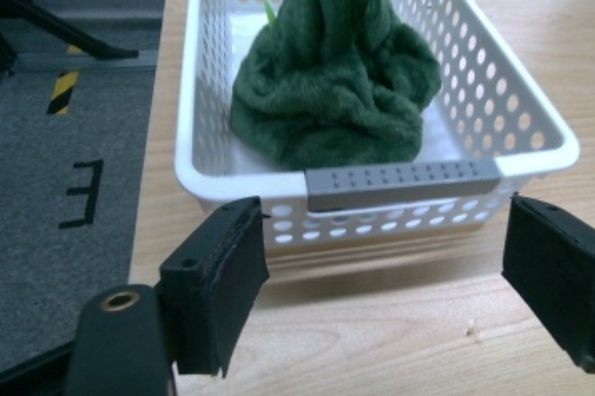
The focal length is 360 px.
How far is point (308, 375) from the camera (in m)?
0.168
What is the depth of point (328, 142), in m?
0.188
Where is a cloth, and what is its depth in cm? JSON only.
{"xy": [336, 86], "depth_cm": 18.3}
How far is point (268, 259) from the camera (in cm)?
19.8
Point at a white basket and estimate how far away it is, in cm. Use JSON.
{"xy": [498, 136], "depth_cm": 21.2}
